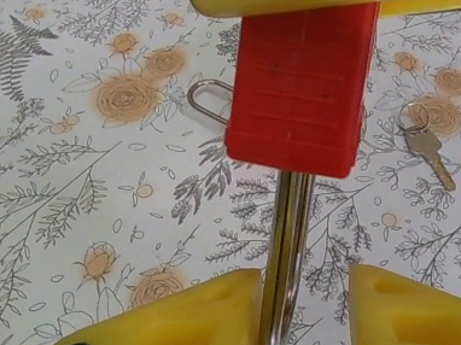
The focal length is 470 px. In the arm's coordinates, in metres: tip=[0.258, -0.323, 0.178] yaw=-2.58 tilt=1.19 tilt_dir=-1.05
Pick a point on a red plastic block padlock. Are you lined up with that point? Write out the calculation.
Red plastic block padlock: pixel (302, 62)
Spot straight below the gripper: (302, 289)
Offset right in the picture ≈ -0.004 m
Offset up in the picture ≈ 0.014 m
Picture right, in the arm's axes = (cos(yaw), sin(yaw)) = (cos(-2.58), sin(-2.58)) = (-0.846, -0.533)
Picture up, in the arm's axes = (-sin(yaw), cos(yaw)) = (0.533, -0.846)
Move = offset right · picture right + offset up · picture up = -0.004 · (-0.846, -0.533) + 0.014 · (0.533, -0.846) = (0.011, -0.010) m
Target = tip + move = (0.258, -0.323) + (0.011, -0.010) = (0.269, -0.333) m
Length of the move = √(0.011² + (-0.010)²) = 0.015 m
Lined up (within 0.02 m)? 0.015 < 0.02, so yes
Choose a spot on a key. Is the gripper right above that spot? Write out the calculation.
Key: pixel (425, 144)
Spot straight below the gripper: (302, 289)
Offset right in the picture ≈ 0.102 m
Offset up in the picture ≈ 0.165 m
Picture right, in the arm's axes = (cos(yaw), sin(yaw)) = (cos(-2.58), sin(-2.58)) = (-0.846, -0.533)
Picture up, in the arm's axes = (-sin(yaw), cos(yaw)) = (0.533, -0.846)
Move = offset right · picture right + offset up · picture up = 0.102 · (-0.846, -0.533) + 0.165 · (0.533, -0.846) = (0.002, -0.194) m
Target = tip + move = (0.258, -0.323) + (0.002, -0.194) = (0.260, -0.517) m
Length of the move = √(0.002² + (-0.194)²) = 0.194 m
Lined up (within 0.02 m)? 0.194 ≥ 0.02, so no
